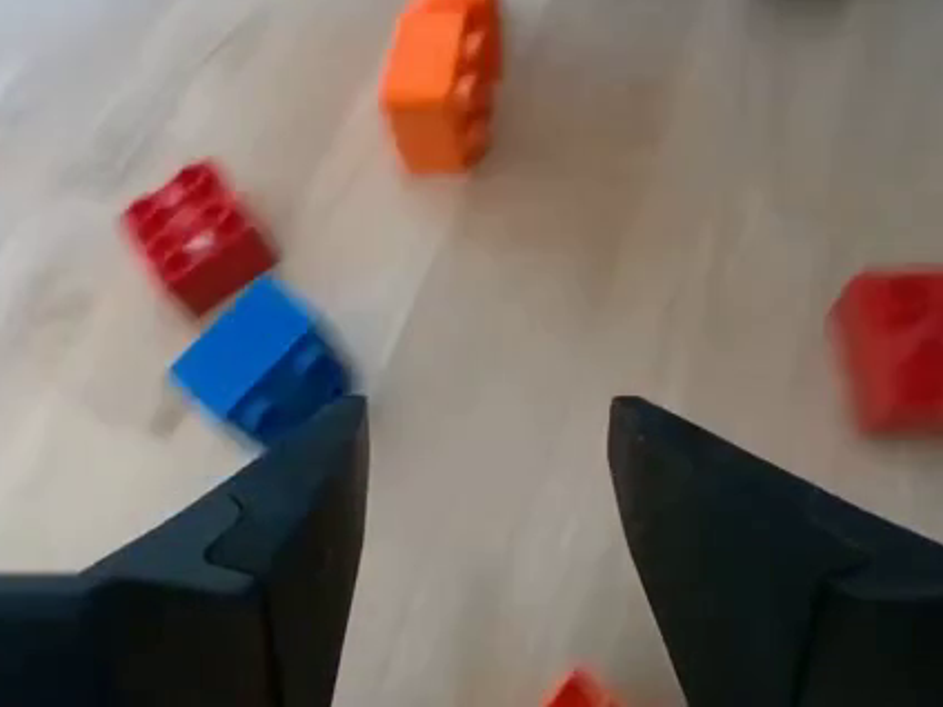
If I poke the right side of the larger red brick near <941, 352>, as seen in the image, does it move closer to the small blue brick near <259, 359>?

yes

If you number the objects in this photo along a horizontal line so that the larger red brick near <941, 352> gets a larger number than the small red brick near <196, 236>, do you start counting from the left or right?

left

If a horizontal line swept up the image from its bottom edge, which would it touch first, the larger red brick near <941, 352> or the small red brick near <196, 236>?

the larger red brick

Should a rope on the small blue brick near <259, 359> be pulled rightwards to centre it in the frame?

yes

